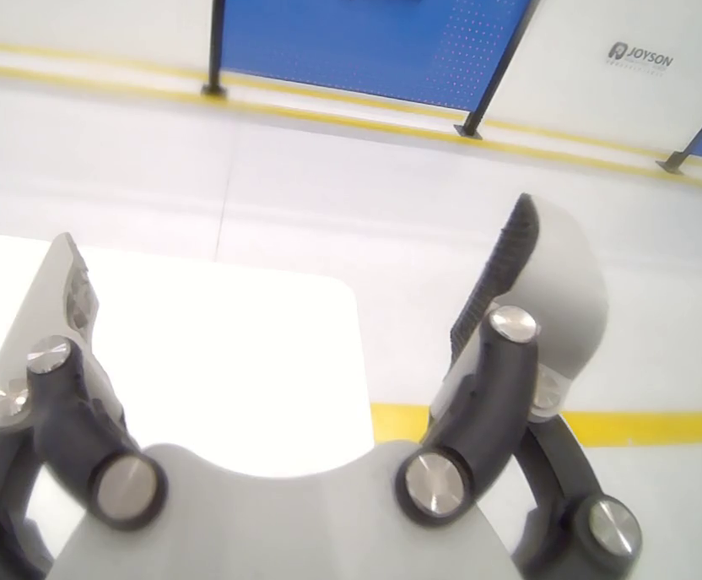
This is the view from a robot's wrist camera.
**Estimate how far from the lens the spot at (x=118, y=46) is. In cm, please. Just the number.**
170.1

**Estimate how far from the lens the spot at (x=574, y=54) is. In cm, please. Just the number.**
204.5

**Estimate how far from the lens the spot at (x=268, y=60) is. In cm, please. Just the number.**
183.5

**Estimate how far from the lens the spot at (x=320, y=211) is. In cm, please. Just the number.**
152.0

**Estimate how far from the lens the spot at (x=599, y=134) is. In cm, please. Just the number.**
246.5

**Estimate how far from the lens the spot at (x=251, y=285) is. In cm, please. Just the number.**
46.3

